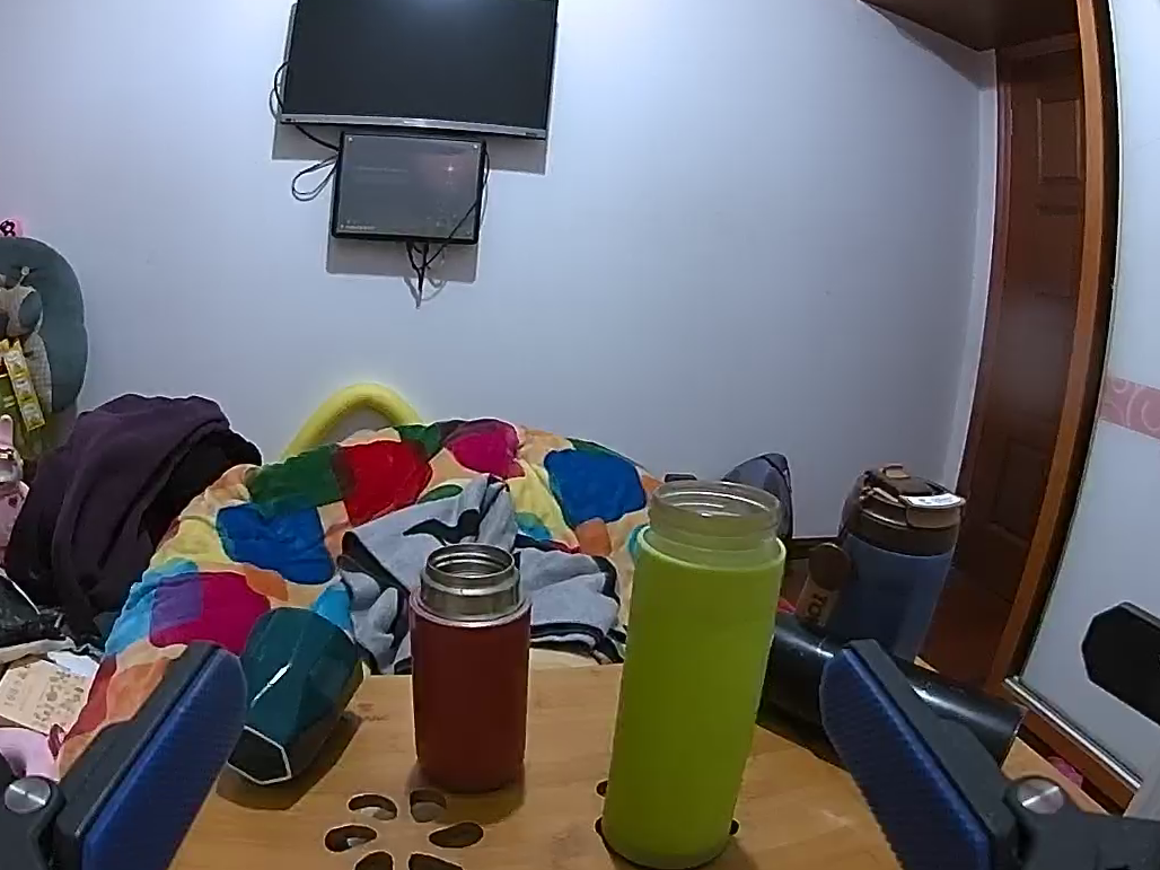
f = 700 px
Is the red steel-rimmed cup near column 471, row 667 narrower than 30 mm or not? no
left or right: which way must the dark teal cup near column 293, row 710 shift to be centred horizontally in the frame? right
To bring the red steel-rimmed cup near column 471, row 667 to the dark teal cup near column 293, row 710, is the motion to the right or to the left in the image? left
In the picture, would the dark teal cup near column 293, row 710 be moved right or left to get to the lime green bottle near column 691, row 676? right
